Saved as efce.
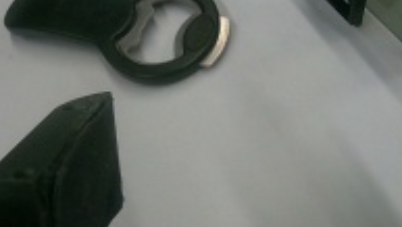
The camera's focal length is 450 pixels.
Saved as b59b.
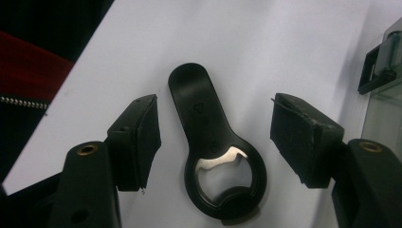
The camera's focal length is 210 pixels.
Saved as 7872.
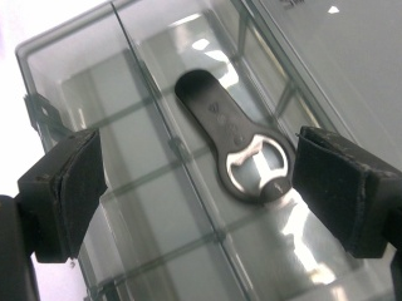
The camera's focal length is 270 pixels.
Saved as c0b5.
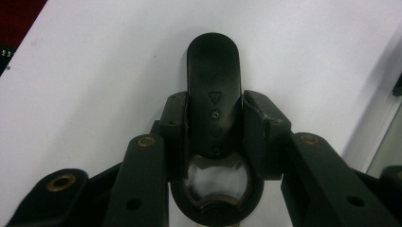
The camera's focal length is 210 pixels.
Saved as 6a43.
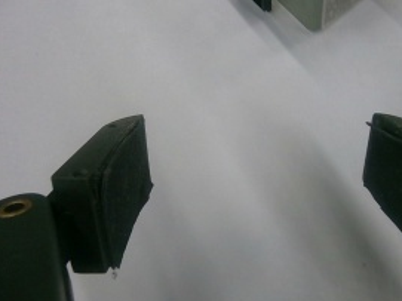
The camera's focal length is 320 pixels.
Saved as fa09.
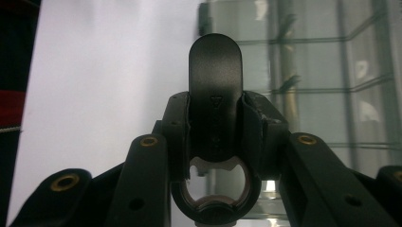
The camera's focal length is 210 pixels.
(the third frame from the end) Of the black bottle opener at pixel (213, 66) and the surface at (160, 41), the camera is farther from the surface at (160, 41).
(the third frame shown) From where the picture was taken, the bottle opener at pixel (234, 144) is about 16 cm away.
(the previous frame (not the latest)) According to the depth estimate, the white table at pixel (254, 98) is 15 cm from the camera.
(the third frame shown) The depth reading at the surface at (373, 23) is 19 cm.
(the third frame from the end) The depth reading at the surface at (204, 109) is 9 cm.
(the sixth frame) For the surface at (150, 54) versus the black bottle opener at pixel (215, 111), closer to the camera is the black bottle opener at pixel (215, 111).
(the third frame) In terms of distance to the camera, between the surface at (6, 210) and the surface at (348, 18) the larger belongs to the surface at (348, 18).
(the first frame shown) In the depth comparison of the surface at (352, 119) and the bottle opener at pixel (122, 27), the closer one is the surface at (352, 119).
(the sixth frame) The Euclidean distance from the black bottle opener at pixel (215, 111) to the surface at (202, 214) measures 5 cm.
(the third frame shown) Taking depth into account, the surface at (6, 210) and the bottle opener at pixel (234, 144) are 12 cm apart.
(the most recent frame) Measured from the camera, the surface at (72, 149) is 20 cm away.
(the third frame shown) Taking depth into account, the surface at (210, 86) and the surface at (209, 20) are 6 cm apart.
